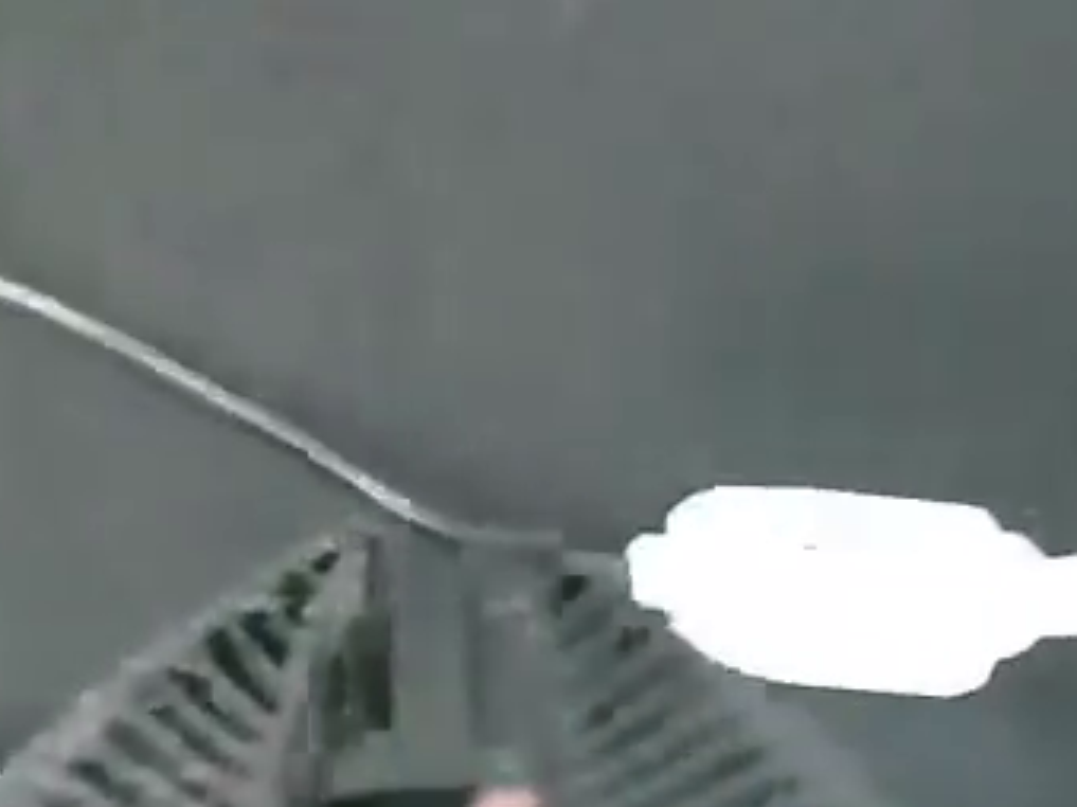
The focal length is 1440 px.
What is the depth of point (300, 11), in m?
0.253
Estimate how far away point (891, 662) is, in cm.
22.6
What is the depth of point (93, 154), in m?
0.246
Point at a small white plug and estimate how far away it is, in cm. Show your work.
Pixel: (799, 586)
Opposite edges: (869, 691), (887, 498)
Span in the image = sqrt((887 - 869)^2 + (691 - 498)^2) = 194 px
Physical span ≈ 3.1 cm
Depth = focal length * physical span / span in the image = 1440 * 3.1 / 194 = 23.0 cm
